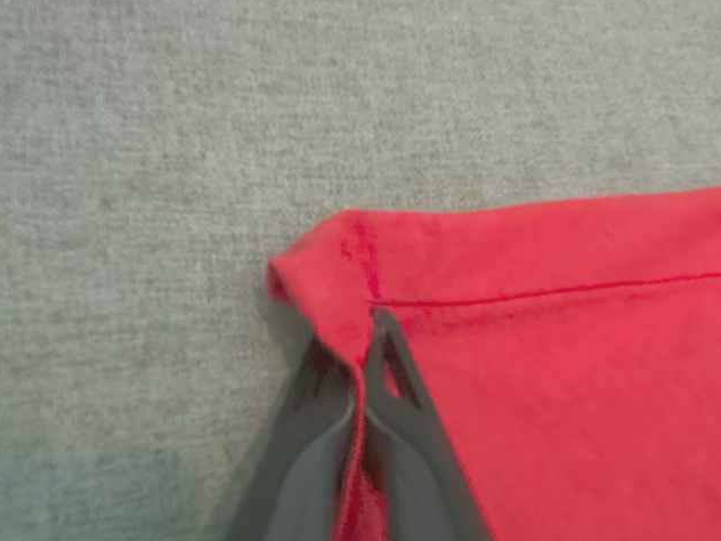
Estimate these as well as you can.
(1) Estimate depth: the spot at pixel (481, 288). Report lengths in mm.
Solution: 103
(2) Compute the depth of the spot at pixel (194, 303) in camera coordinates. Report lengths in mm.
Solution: 82
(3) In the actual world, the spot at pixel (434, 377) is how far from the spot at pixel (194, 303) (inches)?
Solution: 1.6
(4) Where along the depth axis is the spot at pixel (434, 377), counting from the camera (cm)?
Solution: 9.5
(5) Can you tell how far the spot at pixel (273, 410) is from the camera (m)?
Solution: 0.081
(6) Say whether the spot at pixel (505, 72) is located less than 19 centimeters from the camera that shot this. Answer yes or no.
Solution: Yes
